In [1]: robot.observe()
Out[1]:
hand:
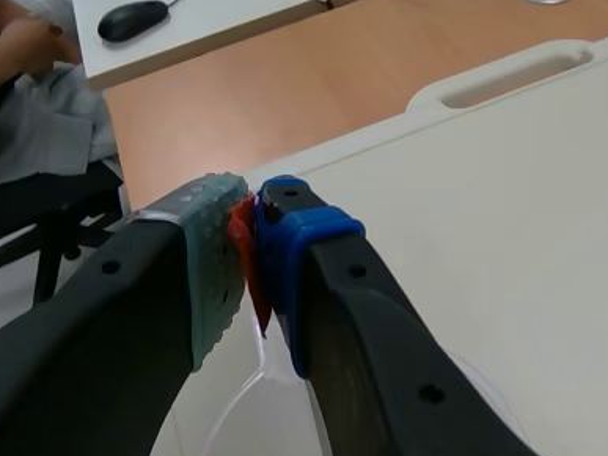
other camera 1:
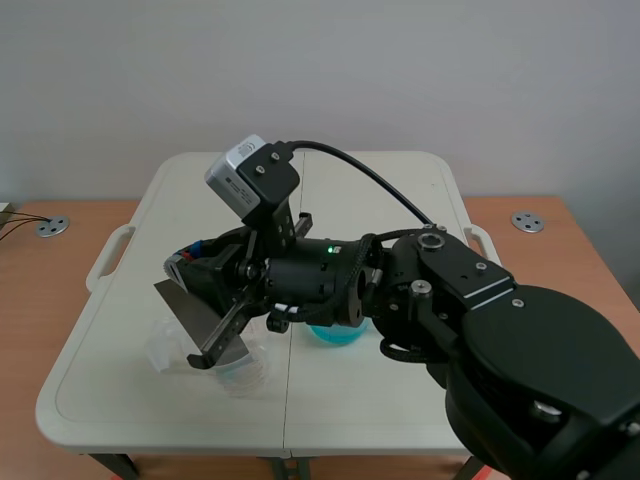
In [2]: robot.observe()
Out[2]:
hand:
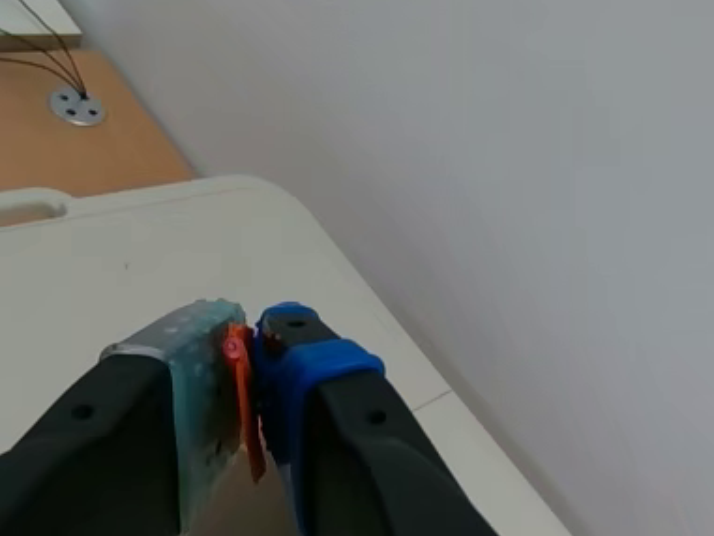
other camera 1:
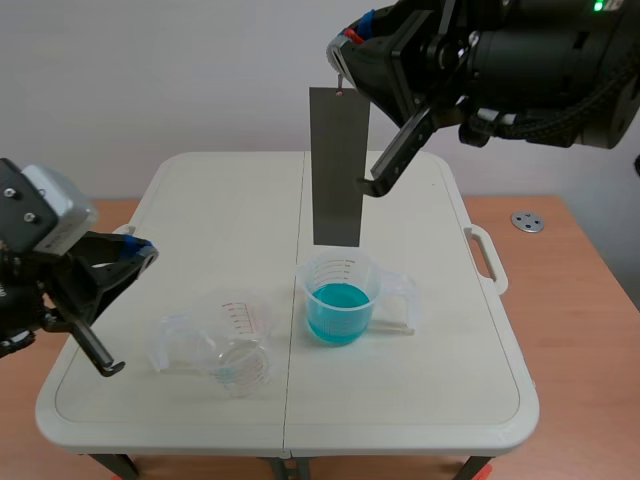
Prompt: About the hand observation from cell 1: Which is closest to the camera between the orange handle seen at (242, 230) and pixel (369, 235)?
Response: The orange handle seen at (242, 230)

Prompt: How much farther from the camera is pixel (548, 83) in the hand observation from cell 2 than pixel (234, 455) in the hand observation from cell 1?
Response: 38.2 cm

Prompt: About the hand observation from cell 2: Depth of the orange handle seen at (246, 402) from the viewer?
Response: About 12.3 cm

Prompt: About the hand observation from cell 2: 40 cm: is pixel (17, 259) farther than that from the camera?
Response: Yes

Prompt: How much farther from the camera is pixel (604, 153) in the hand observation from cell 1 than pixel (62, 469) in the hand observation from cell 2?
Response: 25.3 cm

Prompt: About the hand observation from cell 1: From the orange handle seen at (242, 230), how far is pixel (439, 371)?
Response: About 6.0 cm

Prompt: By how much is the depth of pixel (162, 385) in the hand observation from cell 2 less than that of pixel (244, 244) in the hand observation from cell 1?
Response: 2.3 cm

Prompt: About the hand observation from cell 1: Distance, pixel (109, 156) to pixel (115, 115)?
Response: About 32.8 cm

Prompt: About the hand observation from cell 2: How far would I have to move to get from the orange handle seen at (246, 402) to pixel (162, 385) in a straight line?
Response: About 2.6 cm

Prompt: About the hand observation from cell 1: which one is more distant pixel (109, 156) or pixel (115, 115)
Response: Pixel (109, 156)

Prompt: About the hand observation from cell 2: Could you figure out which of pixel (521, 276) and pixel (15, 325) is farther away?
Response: Pixel (521, 276)

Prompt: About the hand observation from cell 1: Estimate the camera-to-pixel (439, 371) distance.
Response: About 7.1 cm

